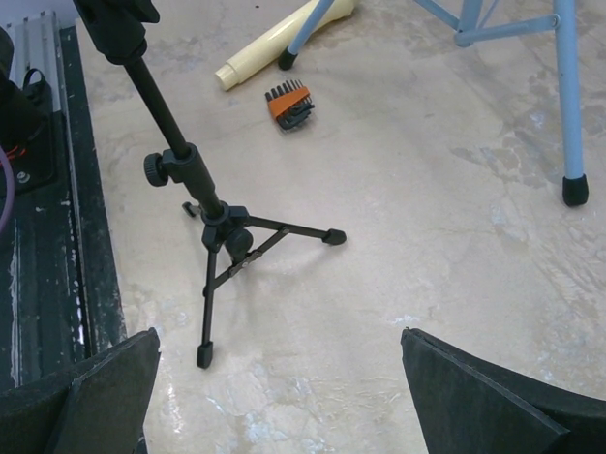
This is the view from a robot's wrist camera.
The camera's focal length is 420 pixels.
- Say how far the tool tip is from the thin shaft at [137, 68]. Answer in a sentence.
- The straight-line distance between the gripper tips and the thin shaft at [137, 68] is 15 centimeters.
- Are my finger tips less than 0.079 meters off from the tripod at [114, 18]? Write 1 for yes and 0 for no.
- 0
